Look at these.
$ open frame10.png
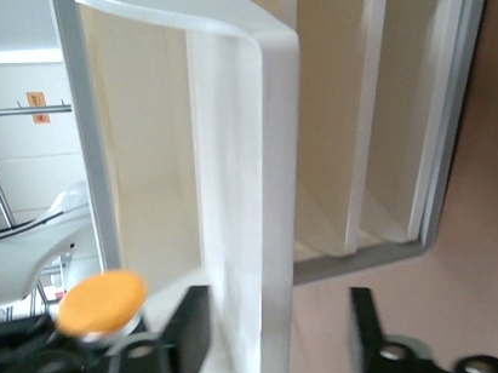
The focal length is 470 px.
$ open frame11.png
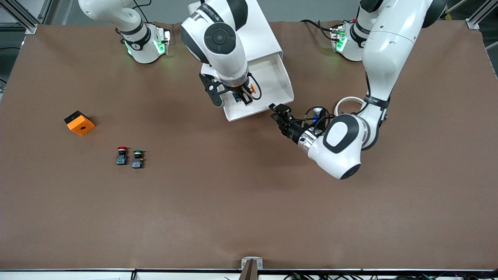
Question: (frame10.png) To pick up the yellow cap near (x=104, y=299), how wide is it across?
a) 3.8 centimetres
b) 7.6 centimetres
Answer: a

